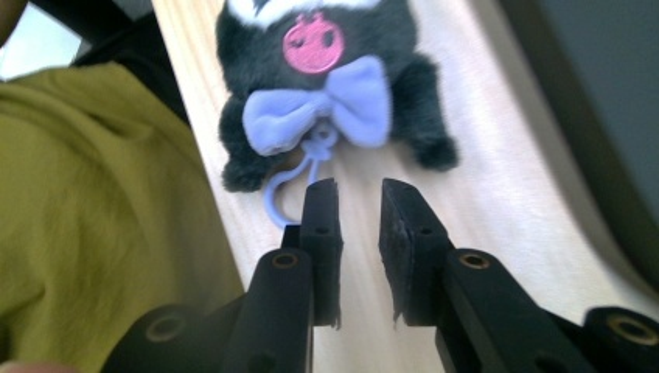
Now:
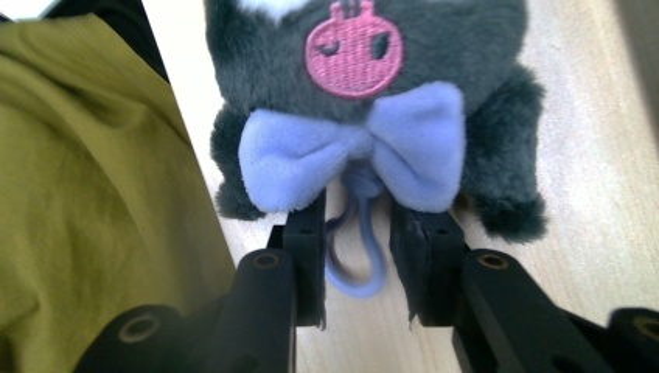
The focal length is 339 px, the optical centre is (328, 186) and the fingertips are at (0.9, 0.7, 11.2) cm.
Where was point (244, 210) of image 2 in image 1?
[245, 179]
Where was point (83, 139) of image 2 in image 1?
[98, 147]
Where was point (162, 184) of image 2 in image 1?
[164, 183]
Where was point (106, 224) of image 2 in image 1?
[111, 221]
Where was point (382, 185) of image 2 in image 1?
[337, 133]
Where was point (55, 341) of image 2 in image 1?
[53, 328]
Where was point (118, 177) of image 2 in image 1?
[126, 178]
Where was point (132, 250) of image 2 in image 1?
[132, 247]
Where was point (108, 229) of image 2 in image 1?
[112, 225]
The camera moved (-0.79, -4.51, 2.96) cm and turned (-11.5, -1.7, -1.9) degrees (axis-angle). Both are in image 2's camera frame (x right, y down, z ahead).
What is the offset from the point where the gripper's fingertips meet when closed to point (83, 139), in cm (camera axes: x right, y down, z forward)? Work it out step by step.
Same point in image 1: (98, 147)
Lens distortion: small
Corrected for the turn = (98, 147) rotated by (11.5, 1.7, 1.9) degrees = (105, 69)
Disparity in y = 69 - 139 = -70 px
Pixels from centre = 69 - 186 = -117 px
Depth = (focal length * move down - pixels from centre * move ahead) / disparity = (339 * (-4.51) - (-117) * 2.96) / (-70) = (-1528.89 - (-346.32)) / (-70) = -1182.57 / (-70) = 16.9 cm
Right of the camera ~ -12.4 cm
Down from the camera ~ -2.4 cm
From the fingertips = (right, down, depth) - fingertips = (-12.4, -2.4, 16.9) - (0.9, 0.7, 11.2) = (-13.3, -3.1, 5.7) cm
Would the fingertips close on that exact spot? no
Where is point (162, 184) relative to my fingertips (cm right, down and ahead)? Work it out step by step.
Same point in image 1: (164, 183)
Lens distortion: small
Corrected for the turn = (164, 183) rotated by (11.5, 1.7, 1.9) degrees = (174, 109)
Disparity in y = 109 - 184 = -75 px
Pixels from centre = 109 - 186 = -77 px
Depth = (focal length * move down - pixels from centre * move ahead) / disparity = (339 * (-4.51) - (-77) * 2.96) / (-75) = (-1528.89 - (-227.92)) / (-75) = -1300.97 / (-75) = 17.3 cm
Right of the camera = (x - centre x) * depth / focal length = (162 - 328) * 17.3 / 339 = -8.5 cm
Down from the camera = (y - centre y) * depth / focal length = (184 - 186) * 17.3 / 339 = -0.1 cm
From the fingertips = (right, down, depth) - fingertips = (-8.5, -0.1, 17.3) - (0.9, 0.7, 11.2) = (-9.4, -0.8, 6.1) cm
Would the fingertips close on that exact spot? no
